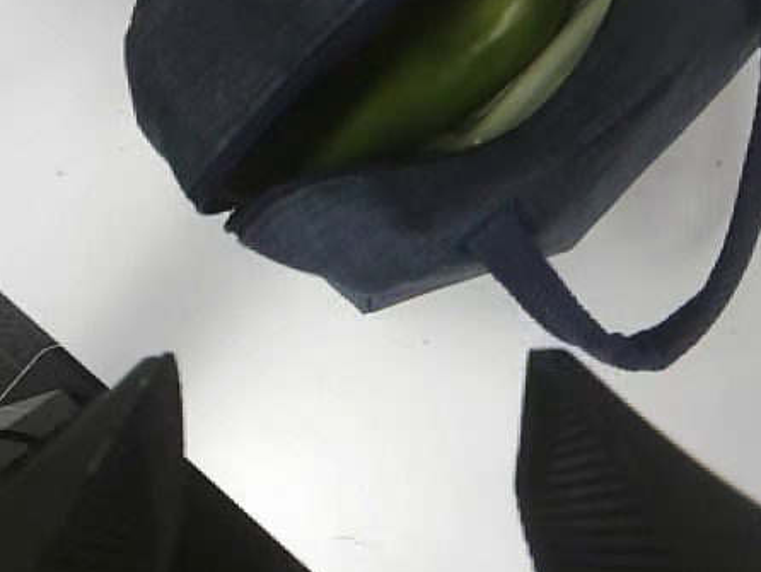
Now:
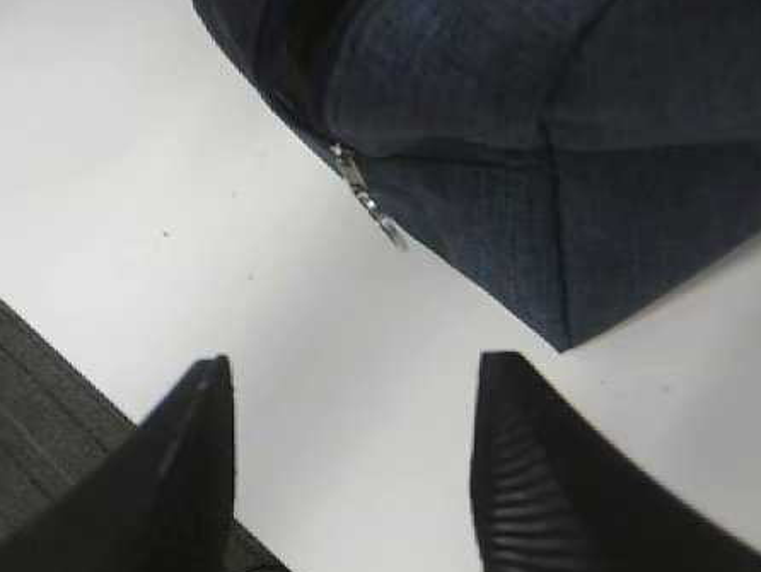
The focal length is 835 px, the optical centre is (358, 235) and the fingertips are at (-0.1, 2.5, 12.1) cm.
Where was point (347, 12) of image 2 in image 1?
[264, 200]
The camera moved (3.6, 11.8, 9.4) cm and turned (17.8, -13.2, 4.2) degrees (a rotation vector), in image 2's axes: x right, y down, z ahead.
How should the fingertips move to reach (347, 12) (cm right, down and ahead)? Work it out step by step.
Match in image 1: (264, 200)
Lens distortion: small
Corrected for the turn = (264, 200) rotated by (-17.8, 13.2, -4.2) degrees = (466, 466)
Disparity in y = 466 − 12 = 454 px
Pixels from centre = 466 − 235 = 231 px
Depth = (focal length × move down − pixels from centre × move ahead) ÷ disparity = (835 × 11.8 − 231 × 9.4) ÷ 454 = (9853 − 2171.4) ÷ 454 = 7681.6 ÷ 454 = 16.9 cm
Right of the camera = (x − centre x) × depth ÷ focal length = (347 − 358) × 16.9 ÷ 835 = -0.2 cm
Down from the camera = (y − centre y) × depth ÷ focal length = (12 − 235) × 16.9 ÷ 835 = -4.5 cm
Offset = (right, down, depth) − fingertips = (-0.2, -4.5, 16.9) − (-0.1, 2.5, 12.1) = (-0.1, -7.0, 4.8) cm
Between the fingers? no
